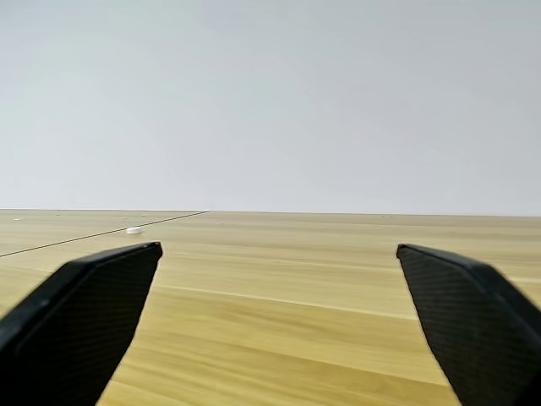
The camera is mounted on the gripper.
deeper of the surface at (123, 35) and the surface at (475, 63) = surface at (123, 35)
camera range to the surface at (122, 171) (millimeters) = 743
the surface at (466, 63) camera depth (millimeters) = 512
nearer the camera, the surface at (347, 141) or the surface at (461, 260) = surface at (461, 260)
